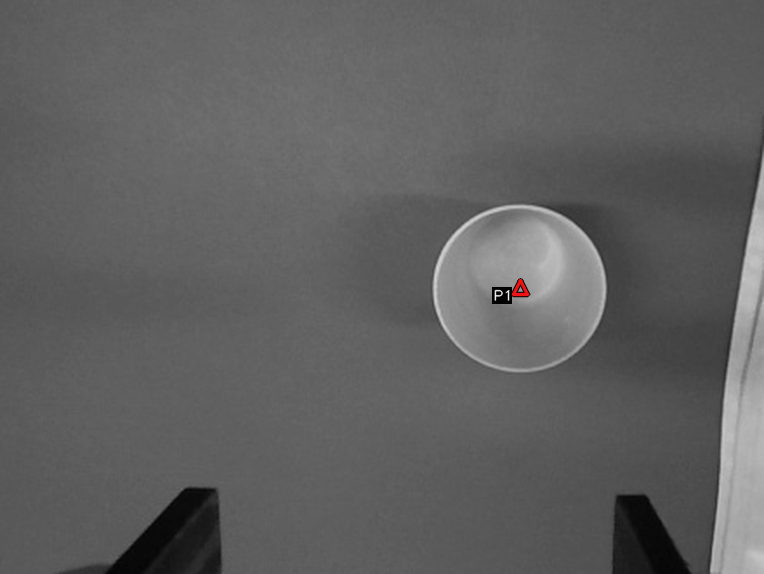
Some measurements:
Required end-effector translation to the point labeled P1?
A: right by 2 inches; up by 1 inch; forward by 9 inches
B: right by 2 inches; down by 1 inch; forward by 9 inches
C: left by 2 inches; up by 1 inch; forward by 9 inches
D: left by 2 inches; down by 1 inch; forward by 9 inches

A

